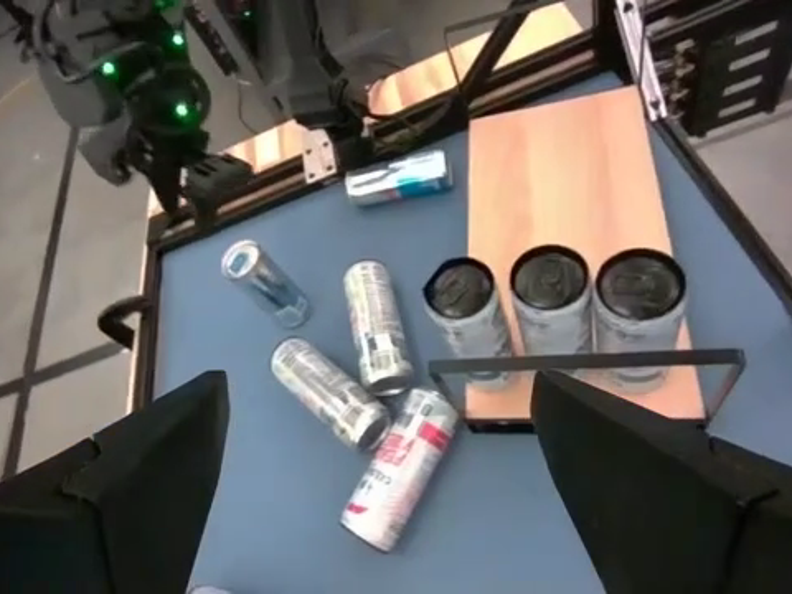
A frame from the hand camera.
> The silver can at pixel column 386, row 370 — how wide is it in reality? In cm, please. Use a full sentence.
The span of the silver can at pixel column 386, row 370 from edge to edge is 5.4 centimetres.
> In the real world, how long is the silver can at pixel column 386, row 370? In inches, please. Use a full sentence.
The object referred to as the silver can at pixel column 386, row 370 is roughly 6.3 inches long.
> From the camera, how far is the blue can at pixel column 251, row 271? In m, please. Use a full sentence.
The distance from the camera to the blue can at pixel column 251, row 271 is 0.603 metres.
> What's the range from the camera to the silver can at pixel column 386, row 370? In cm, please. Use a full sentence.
The camera sees the silver can at pixel column 386, row 370 at a depth of 56.6 centimetres.
